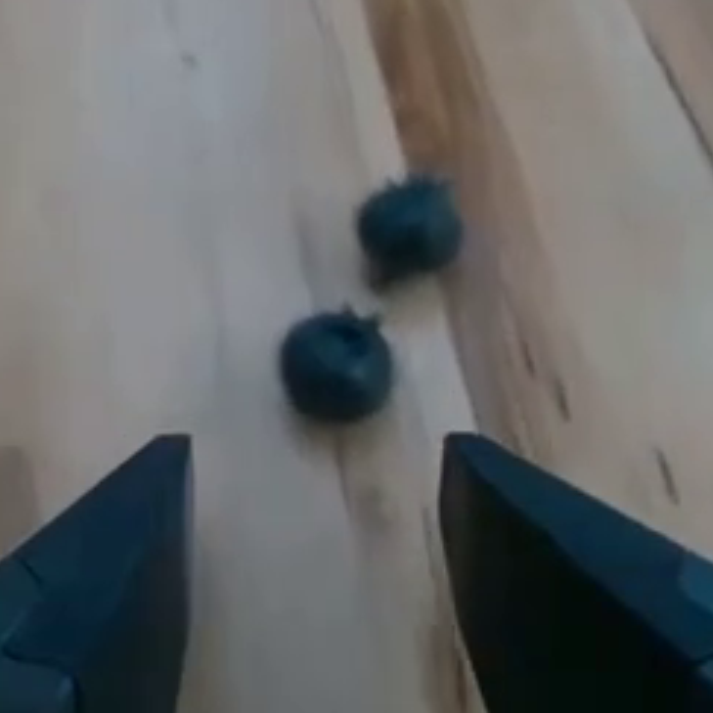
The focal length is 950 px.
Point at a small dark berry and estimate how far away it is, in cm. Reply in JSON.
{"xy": [333, 353], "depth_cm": 12.0}
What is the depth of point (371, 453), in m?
0.125
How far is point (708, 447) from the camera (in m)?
0.122
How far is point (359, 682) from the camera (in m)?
0.111
